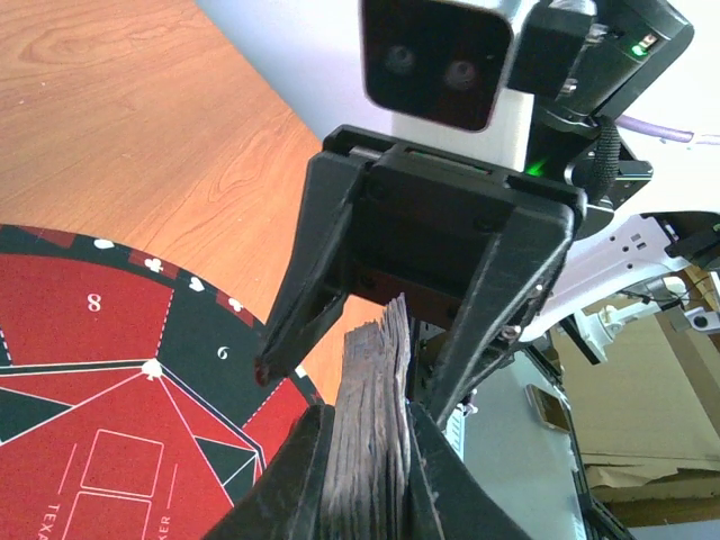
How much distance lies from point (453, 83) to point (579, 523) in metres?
0.898

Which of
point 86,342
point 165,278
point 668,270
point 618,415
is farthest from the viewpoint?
point 618,415

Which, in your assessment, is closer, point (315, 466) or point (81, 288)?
point (315, 466)

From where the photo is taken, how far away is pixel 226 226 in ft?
1.551

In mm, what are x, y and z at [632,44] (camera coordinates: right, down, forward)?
(108, -89, 171)

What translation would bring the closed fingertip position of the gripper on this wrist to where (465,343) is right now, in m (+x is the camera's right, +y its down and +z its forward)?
(0.030, -0.014, 0.031)

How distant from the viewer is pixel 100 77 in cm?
43.8

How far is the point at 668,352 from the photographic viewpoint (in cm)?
223.3

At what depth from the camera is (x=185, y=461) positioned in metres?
0.316

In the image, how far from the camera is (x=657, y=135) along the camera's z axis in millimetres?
293

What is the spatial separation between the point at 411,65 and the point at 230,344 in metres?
0.324

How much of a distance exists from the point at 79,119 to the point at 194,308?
0.661 ft

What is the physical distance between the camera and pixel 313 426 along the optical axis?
0.080 meters

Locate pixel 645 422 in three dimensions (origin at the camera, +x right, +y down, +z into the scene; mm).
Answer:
(1405, 735, 2119)

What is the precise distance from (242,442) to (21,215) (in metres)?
0.238

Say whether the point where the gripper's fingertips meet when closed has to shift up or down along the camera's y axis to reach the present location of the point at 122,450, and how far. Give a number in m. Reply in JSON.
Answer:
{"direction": "down", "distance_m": 0.084}

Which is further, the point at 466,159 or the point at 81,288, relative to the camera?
the point at 81,288

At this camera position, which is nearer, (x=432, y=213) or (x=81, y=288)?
(x=432, y=213)

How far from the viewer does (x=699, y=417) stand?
2.005 m

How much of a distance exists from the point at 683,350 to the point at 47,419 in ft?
8.788

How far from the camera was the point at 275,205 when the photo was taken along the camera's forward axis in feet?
1.833

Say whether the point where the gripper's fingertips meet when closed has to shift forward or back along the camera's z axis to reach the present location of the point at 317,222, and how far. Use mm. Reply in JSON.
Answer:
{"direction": "forward", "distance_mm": 49}

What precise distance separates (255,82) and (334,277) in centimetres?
60.8

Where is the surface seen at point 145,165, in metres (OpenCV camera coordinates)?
(-0.206, -0.103, 0.427)

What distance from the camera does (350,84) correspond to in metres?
0.738

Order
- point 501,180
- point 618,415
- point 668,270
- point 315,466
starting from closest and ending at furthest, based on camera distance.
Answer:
point 315,466 < point 501,180 < point 668,270 < point 618,415

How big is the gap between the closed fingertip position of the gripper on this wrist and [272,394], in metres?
0.331
